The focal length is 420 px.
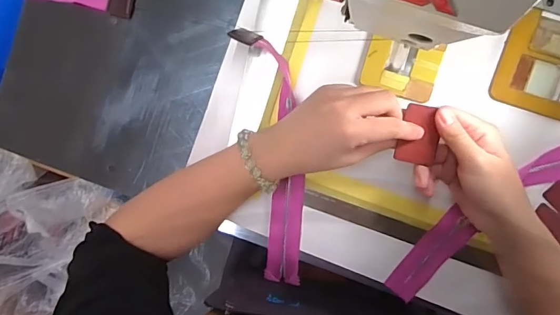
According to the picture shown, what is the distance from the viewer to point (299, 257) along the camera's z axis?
1.417 ft

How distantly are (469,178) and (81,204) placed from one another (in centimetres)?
52.5

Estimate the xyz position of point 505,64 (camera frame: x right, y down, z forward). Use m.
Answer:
(0.217, -0.090, 0.401)

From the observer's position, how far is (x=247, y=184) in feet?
1.261

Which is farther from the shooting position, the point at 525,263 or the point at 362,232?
the point at 362,232

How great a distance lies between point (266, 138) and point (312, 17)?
14.1 cm

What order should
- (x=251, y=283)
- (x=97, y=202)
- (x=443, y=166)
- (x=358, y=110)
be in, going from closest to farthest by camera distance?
(x=358, y=110)
(x=443, y=166)
(x=251, y=283)
(x=97, y=202)

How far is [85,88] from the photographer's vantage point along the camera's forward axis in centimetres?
45.3

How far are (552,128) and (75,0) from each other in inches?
19.73

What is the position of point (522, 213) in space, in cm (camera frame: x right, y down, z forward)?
(19.9, 4.5, 34.1)

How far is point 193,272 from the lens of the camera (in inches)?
25.62

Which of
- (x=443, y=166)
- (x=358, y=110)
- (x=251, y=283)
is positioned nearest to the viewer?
(x=358, y=110)

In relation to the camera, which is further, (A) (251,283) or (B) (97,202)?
(B) (97,202)

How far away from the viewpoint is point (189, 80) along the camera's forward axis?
0.440m

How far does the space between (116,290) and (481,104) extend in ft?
1.219

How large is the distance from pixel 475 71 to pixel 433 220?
0.151 meters

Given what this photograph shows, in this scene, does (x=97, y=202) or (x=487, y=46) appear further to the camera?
(x=97, y=202)

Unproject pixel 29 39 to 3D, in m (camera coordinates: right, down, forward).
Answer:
(-0.270, -0.127, 0.450)

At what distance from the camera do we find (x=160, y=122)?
443mm

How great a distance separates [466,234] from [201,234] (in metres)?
0.255

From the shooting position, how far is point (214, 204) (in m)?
0.382

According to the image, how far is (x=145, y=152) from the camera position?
44.5cm

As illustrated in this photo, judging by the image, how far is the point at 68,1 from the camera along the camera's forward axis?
1.460 ft
